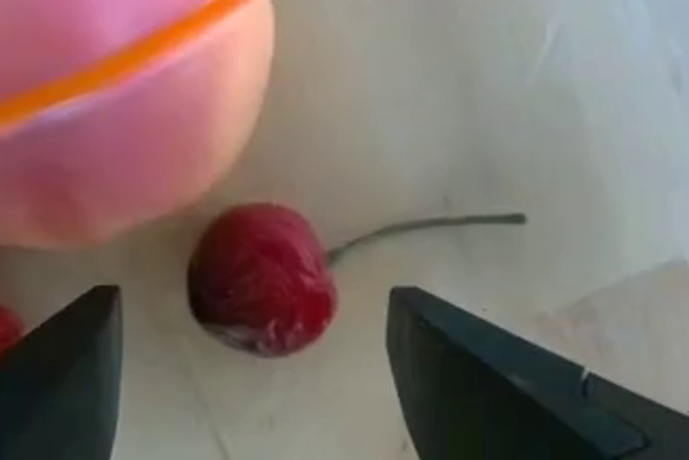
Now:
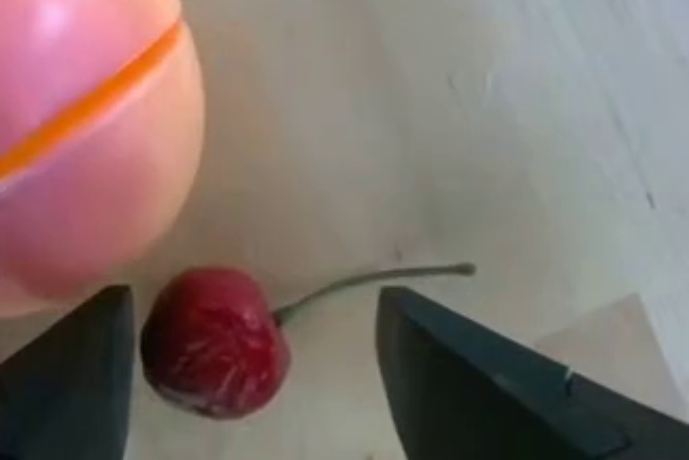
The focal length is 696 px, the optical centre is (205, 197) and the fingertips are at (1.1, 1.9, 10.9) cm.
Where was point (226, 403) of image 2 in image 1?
[272, 340]
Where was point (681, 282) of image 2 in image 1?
out of view
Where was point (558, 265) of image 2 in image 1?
[608, 222]
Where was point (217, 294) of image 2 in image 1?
[268, 231]
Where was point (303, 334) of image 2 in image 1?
[350, 277]
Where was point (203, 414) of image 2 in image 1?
[248, 350]
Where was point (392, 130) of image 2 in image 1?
[451, 79]
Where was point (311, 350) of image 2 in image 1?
[357, 293]
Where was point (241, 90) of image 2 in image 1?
[307, 32]
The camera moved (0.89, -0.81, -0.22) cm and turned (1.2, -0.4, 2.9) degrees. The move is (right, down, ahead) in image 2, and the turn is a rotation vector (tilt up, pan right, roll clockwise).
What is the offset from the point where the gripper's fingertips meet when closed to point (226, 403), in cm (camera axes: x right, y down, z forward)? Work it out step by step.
Same point in image 1: (272, 340)
Lens distortion: small
With the camera's turn undone = (272, 340) rotated by (-1.2, 0.4, -2.9) degrees = (285, 352)
Parallax in x = 285 - 226 = 59 px
Pixels from centre = 285 - 205 = 80 px
Depth = (focal length * move right - pixels from centre * move ahead) / parallax = (696 * 0.89 - 80 * (-0.22)) / 59 = (619.44 - (-17.6)) / 59 = 637.04 / 59 = 10.8 cm
Right of the camera = (x - centre x) * depth / focal length = (226 - 205) * 10.8 / 696 = 0.3 cm
Down from the camera = (y - centre y) * depth / focal length = (403 - 197) * 10.8 / 696 = 3.2 cm
Offset = (right, down, depth) - fingertips = (0.3, 3.2, 10.8) - (1.1, 1.9, 10.9) = (-0.8, 1.3, -0.1) cm
Between the fingers? maybe
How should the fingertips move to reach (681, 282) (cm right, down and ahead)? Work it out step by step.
Same point in image 1: out of view, so can't triangulate
Estimated depth ~ 12.3 cm
Right of the camera = (x - centre x) * depth / focal length = (681 - 205) * 12.3 / 696 = 8.4 cm
Down from the camera = (y - centre y) * depth / focal length = (282 - 197) * 12.3 / 696 = 1.5 cm
Offset = (right, down, depth) - fingertips = (8.4, 1.5, 12.3) - (1.1, 1.9, 10.9) = (7.3, -0.4, 1.4) cm
Between the fingers? no
